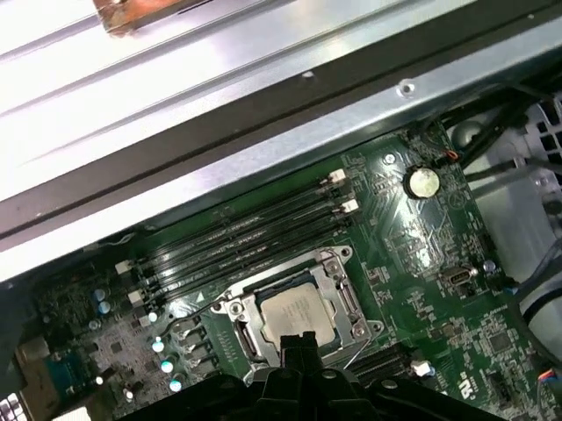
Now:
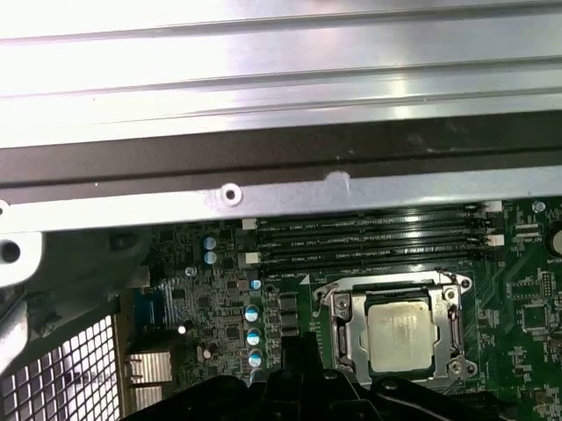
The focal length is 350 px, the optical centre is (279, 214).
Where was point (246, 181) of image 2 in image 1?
moved
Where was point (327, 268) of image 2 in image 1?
[215, 281]
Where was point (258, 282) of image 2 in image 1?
[154, 315]
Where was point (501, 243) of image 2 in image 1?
[355, 207]
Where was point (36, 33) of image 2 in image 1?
out of view
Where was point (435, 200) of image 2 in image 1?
[67, 247]
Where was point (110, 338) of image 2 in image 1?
[20, 415]
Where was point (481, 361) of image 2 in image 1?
[385, 317]
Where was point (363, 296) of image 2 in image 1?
[252, 296]
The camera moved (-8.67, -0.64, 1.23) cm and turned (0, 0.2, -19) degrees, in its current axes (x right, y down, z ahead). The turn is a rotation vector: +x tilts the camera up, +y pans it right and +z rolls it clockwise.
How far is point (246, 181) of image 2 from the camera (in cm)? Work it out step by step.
Same point in image 1: it moved, so can't triangulate
Estimated depth ≈ 7.4 cm
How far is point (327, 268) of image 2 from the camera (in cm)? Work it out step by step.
Same point in image 1: (215, 281)
Lens distortion: small
With the camera's turn undone = (215, 281) rotated by (0, -0.2, 19) degrees = (195, 256)
Shift in x = 195 - 327 = -132 px
Pixels from centre = 195 - 279 = -84 px
Depth = (focal length · move right - pixels from centre · move ahead) / shift = (350 · (-8.67) - (-84) · 1.23) / (-132) = (-3034.5 - (-103.32)) / (-132) = -2931.18 / (-132) = 22.2 cm
